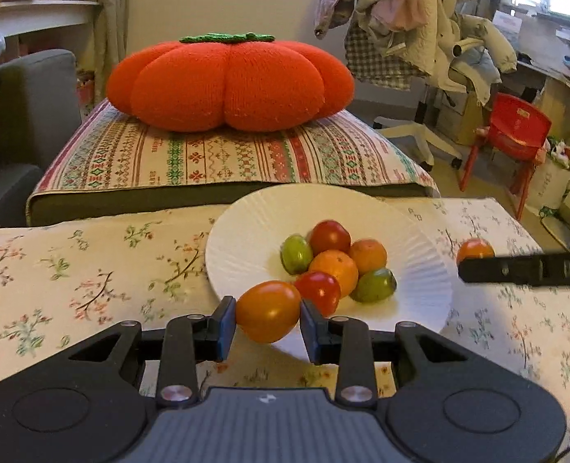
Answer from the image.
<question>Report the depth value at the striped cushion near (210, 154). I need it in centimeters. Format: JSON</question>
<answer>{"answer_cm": 34.1}</answer>
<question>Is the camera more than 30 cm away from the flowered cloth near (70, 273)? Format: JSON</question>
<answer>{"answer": false}</answer>
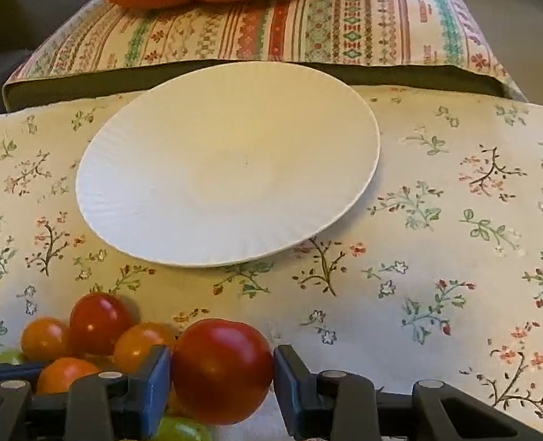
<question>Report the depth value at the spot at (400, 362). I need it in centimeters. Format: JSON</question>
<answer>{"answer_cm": 22.4}</answer>
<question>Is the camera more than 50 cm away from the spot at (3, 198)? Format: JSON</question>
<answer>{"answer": false}</answer>
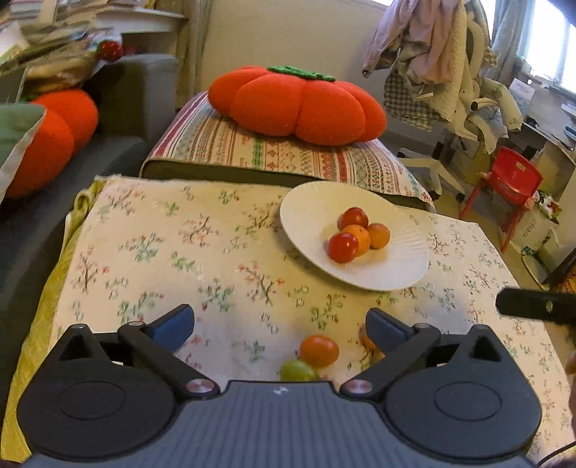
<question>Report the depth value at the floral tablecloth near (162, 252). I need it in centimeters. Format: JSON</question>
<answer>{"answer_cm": 29.5}</answer>
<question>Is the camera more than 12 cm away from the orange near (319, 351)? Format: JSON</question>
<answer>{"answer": true}</answer>
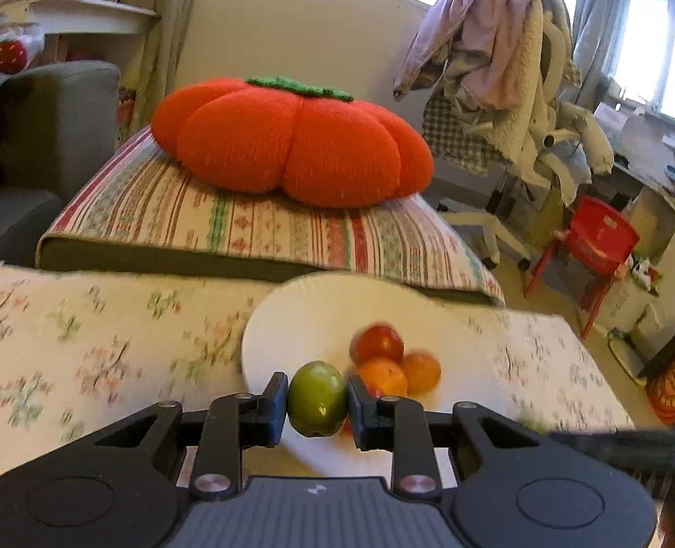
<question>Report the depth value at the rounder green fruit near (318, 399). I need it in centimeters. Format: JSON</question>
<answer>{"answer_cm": 12.9}</answer>
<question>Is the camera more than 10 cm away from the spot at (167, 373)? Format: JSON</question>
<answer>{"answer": true}</answer>
